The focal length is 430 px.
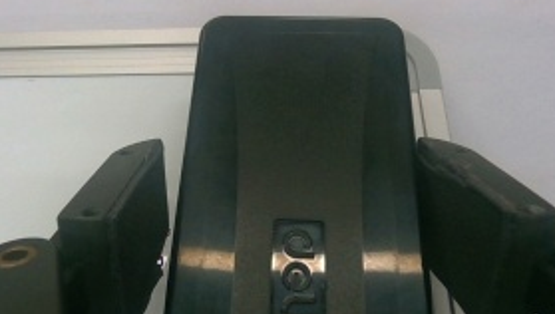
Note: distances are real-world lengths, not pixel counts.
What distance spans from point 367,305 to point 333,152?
0.028m

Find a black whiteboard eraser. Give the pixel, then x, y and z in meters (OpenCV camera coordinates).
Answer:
[295,86], at (0.003, -0.014, 0.088)

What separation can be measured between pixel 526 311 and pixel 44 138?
0.137 meters

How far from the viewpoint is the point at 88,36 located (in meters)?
0.150

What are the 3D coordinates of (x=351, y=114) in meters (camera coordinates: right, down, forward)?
(0.014, -0.008, 0.085)

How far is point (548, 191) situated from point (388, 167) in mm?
83

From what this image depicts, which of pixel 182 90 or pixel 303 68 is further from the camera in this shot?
pixel 182 90

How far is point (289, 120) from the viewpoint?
0.085 metres

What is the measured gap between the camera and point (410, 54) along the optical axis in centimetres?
14.3

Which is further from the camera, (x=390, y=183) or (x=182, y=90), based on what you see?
(x=182, y=90)

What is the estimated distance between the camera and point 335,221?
0.254ft

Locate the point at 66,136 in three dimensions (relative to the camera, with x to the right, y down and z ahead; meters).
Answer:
(-0.068, -0.007, 0.137)

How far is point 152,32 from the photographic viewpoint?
0.497ft

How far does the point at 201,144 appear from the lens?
83 millimetres

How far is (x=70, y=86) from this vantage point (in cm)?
14.4

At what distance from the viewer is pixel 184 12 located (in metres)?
0.166

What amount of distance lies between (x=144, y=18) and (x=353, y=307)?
137mm

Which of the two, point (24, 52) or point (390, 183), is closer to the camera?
point (390, 183)
